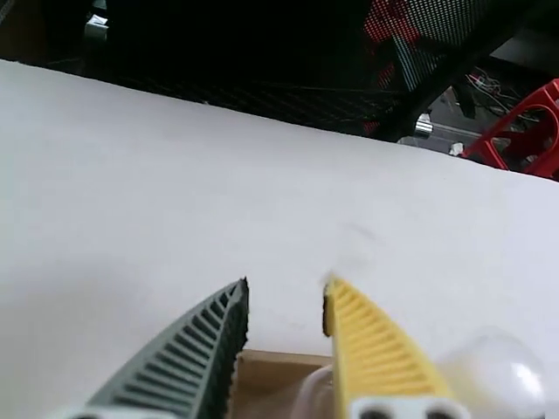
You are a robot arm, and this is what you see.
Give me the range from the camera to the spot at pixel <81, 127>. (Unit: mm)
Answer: Roughly 279 mm.
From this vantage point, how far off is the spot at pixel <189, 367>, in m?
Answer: Roughly 0.088 m.
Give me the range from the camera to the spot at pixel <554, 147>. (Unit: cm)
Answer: Roughly 135.9 cm.
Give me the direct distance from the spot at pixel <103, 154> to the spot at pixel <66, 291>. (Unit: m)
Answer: Roughly 0.103 m.
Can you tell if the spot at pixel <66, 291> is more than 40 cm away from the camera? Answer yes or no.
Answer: No.
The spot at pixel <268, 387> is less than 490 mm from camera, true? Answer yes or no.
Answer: Yes.
